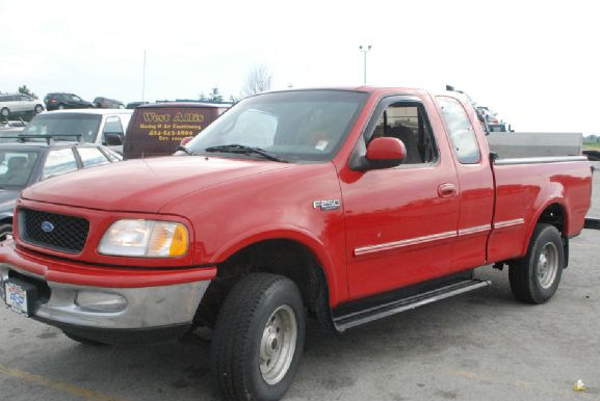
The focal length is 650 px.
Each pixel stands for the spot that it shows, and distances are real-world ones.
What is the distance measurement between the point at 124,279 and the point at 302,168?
4.25ft

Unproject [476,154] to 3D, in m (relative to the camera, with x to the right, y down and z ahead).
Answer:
(1.46, -0.38, 5.39)

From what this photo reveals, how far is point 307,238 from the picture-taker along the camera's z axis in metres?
3.81

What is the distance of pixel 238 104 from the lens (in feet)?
17.6

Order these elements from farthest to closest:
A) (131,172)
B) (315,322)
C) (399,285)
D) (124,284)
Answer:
(315,322) > (399,285) > (131,172) > (124,284)

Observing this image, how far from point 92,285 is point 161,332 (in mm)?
430

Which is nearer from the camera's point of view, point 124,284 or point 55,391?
point 124,284

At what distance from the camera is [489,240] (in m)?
5.43

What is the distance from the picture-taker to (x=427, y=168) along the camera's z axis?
483cm

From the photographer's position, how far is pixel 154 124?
11.2m

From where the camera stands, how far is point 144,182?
3.61 m

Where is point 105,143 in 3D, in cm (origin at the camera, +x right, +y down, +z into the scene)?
(-359, -105, 1198)

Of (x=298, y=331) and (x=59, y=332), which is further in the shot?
(x=59, y=332)

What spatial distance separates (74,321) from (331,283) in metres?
1.53

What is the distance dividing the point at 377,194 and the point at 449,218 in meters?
0.86

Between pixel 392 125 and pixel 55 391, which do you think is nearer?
pixel 55 391

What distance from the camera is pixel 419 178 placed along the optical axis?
4.69 m

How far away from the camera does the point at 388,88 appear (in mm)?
4834

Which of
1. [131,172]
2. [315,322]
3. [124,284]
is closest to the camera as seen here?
[124,284]

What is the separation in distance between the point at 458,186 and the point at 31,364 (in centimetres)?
334

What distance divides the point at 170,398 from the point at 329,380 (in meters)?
1.02

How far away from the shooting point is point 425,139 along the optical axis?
5.07 meters

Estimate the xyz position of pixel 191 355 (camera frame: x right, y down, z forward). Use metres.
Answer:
(-0.77, 1.11, 4.63)
